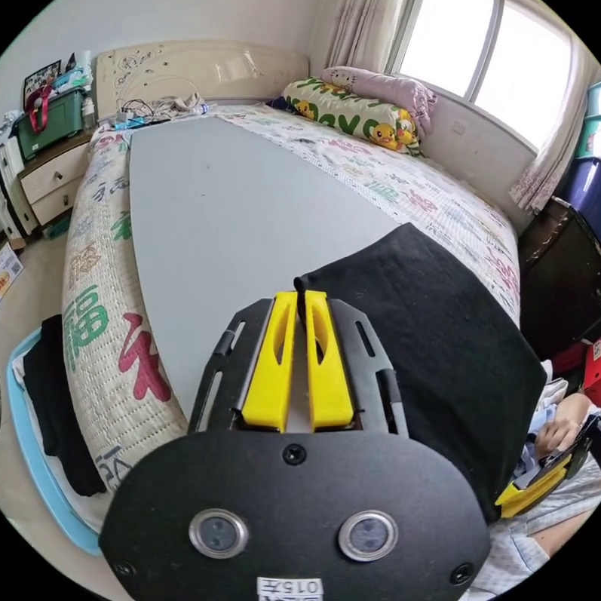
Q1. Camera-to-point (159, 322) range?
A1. 22.8cm

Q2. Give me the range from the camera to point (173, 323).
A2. 23.2cm

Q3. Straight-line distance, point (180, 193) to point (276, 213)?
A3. 23.3cm

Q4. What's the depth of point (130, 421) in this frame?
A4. 16.5cm

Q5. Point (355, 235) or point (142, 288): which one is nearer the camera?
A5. point (142, 288)

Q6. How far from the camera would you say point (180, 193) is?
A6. 39.3cm

